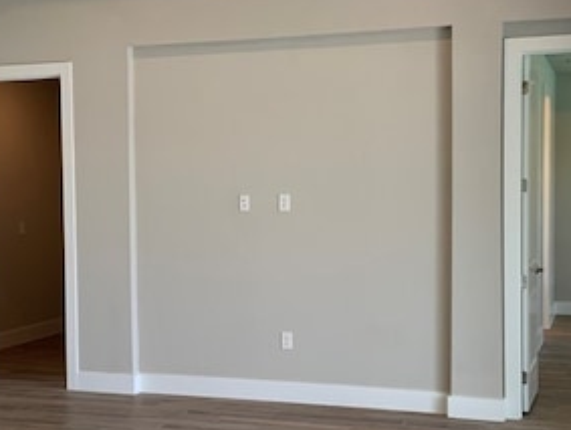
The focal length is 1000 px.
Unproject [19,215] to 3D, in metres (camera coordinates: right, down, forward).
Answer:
(-2.43, 0.00, 8.94)

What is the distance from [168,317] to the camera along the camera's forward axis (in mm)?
6843

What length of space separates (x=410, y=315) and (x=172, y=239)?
1.69 meters

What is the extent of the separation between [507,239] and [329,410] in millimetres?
1537

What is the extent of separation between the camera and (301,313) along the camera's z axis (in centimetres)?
656

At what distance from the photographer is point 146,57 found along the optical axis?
22.3 feet

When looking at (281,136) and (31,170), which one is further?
(31,170)

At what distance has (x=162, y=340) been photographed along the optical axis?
22.5ft

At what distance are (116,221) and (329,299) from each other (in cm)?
158

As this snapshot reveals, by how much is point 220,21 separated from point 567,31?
2.14 meters

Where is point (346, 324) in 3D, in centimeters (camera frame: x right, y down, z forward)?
(39, 71, 648)

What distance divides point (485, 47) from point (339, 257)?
5.16 feet

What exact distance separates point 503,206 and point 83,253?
2.86 meters

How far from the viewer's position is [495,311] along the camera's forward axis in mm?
6103

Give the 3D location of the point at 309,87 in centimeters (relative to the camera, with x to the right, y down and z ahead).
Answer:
(15, -82, 648)

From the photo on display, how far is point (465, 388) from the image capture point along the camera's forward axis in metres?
6.17

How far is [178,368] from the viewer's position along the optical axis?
6.84 m

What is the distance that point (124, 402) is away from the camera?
656cm

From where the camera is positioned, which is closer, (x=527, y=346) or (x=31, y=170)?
(x=527, y=346)

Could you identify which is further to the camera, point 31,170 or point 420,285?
point 31,170

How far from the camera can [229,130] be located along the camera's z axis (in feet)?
21.8
